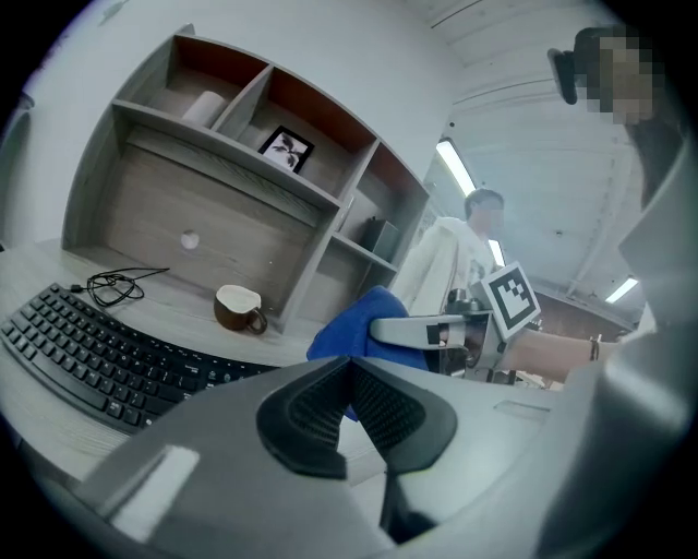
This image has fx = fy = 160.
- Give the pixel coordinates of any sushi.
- not in view
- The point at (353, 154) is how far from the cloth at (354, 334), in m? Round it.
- approx. 0.51 m
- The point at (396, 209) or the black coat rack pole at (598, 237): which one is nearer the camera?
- not in the image
